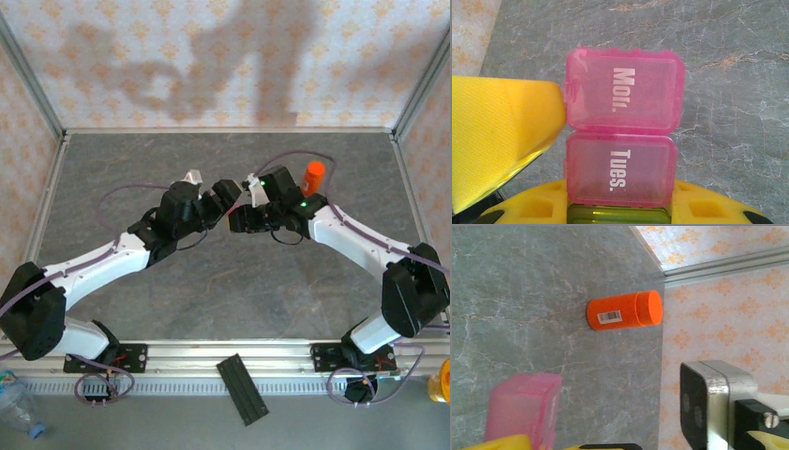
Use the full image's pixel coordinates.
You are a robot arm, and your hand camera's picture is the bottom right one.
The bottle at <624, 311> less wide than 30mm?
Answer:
no
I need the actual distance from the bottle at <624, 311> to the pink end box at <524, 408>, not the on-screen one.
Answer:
The actual distance between the bottle at <624, 311> and the pink end box at <524, 408> is close to 302mm.
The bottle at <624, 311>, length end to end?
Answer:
The estimated length of the bottle at <624, 311> is 119mm.
